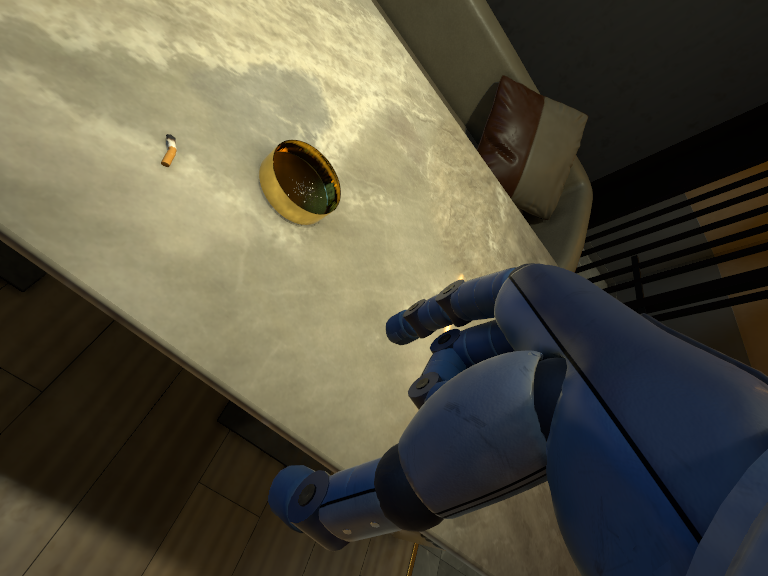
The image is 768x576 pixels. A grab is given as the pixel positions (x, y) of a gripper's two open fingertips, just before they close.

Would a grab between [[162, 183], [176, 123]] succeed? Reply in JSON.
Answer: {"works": true}

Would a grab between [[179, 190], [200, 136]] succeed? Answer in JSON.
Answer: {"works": false, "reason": "misses"}

